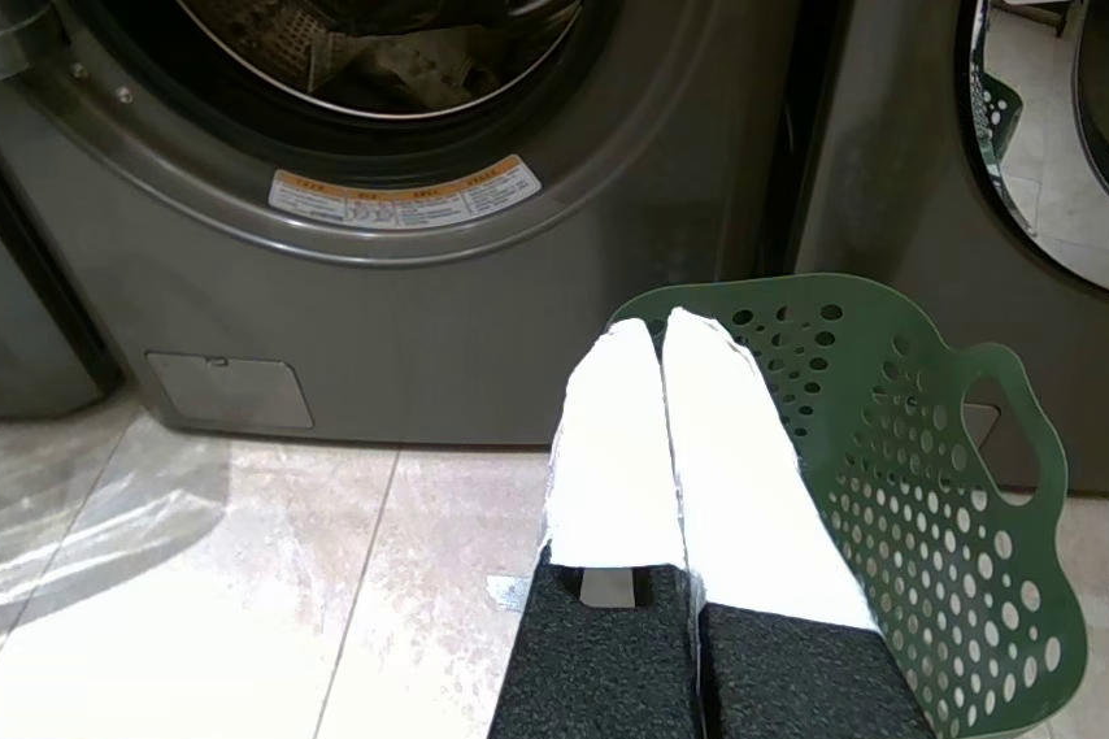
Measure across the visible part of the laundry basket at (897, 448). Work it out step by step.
True size: about 38.0 cm
Edges: (773, 278), (1074, 690)
Size in the image = sqrt((1074 - 773)^2 + (690 - 278)^2) = 510 px
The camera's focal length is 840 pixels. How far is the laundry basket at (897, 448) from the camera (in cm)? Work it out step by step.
Distance from the camera = focal length * true size / size in the image = 840 * 38.0 / 510 = 62.6 cm
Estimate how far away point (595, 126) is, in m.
0.70
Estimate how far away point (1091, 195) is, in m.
0.64
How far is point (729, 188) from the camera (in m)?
0.72
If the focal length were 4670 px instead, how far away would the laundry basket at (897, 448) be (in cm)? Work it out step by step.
Distance from the camera = focal length * true size / size in the image = 4670 * 38.0 / 510 = 348.0 cm
